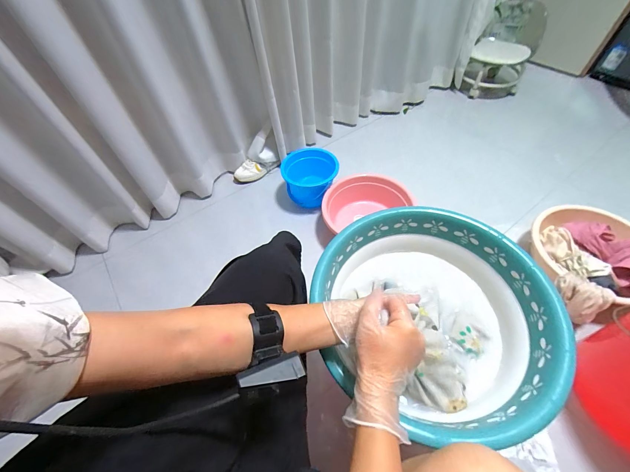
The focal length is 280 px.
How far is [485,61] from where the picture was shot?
1.472 m

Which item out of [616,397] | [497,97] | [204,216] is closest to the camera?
[616,397]

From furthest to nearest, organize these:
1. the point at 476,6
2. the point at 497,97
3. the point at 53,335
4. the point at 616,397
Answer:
the point at 497,97 → the point at 476,6 → the point at 616,397 → the point at 53,335

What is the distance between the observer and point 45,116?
0.701m

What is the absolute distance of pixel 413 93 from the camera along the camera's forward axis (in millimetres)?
1460

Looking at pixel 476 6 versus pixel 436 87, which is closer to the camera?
pixel 476 6

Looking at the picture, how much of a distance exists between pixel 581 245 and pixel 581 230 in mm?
44

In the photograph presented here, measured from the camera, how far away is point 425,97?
1.529 metres

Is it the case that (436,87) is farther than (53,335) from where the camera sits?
Yes

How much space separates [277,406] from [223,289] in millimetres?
210

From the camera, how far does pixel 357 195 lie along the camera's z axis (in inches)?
41.06

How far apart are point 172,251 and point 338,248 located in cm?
83.0

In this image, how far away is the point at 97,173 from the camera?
2.742 ft

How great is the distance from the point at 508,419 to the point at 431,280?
0.255 meters

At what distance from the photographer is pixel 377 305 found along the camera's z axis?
339 millimetres

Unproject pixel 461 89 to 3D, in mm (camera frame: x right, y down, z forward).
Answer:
(864, -864, 1622)

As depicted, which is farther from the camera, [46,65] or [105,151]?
[105,151]

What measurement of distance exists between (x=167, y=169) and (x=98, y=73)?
36.8cm

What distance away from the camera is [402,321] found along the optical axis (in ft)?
1.030

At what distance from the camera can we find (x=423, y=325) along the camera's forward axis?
1.446 ft

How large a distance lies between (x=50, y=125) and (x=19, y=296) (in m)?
0.783

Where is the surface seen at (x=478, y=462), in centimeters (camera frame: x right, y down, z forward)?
(15.2, 21.1, 25.7)

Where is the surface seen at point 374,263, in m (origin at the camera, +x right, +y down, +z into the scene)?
(0.126, 0.058, 0.584)
